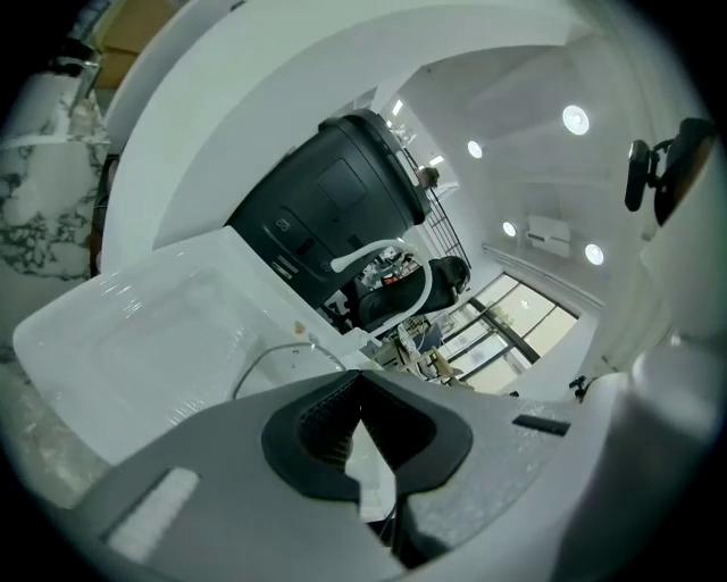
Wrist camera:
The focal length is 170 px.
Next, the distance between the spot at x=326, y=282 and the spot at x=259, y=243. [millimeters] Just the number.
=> 322
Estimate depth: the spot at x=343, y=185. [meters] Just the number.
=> 0.554
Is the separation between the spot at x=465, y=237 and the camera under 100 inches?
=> no
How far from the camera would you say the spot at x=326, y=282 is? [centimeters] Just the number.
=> 75.8
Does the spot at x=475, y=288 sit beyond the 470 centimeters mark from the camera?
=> yes
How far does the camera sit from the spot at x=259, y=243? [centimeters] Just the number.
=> 59.4
